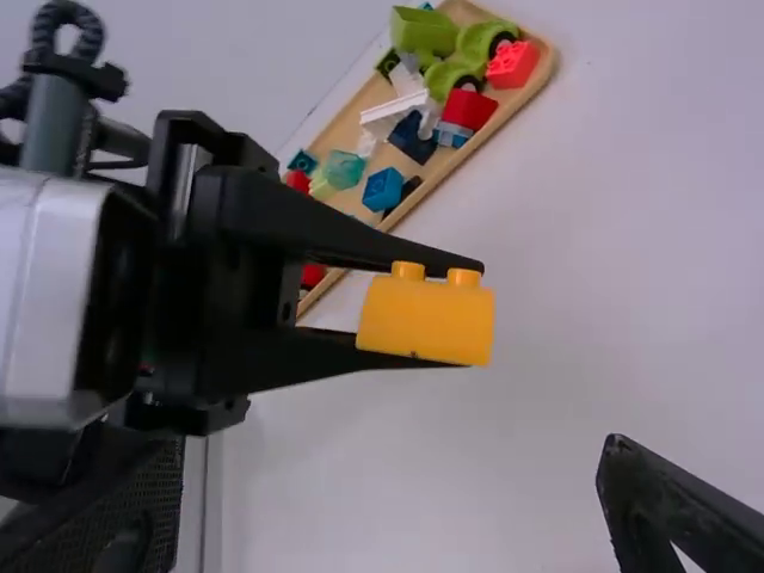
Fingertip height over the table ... 0.171 m
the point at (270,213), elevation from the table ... 0.195 m
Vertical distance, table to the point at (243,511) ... 0.000 m
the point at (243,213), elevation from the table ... 0.200 m
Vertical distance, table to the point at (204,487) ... 0.015 m
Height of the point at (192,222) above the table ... 0.209 m
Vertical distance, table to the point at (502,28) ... 0.028 m
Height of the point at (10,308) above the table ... 0.238 m
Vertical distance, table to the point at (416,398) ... 0.000 m
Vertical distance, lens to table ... 0.243 m
